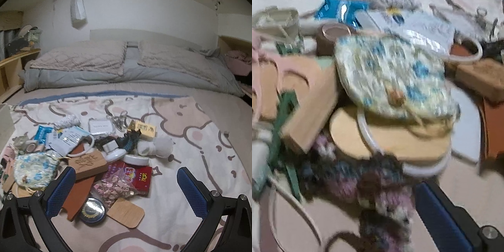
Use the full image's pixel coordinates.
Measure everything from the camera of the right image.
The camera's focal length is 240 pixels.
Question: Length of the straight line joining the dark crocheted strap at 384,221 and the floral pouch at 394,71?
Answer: Between the dark crocheted strap at 384,221 and the floral pouch at 394,71, the distance is 11.6 cm.

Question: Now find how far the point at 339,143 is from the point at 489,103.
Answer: The vector from the point at 489,103 to the point at 339,143 has a length of 15.5 cm.

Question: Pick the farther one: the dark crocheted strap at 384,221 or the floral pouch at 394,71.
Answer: When the dark crocheted strap at 384,221 and the floral pouch at 394,71 are compared by camera distance, the farther is the floral pouch.

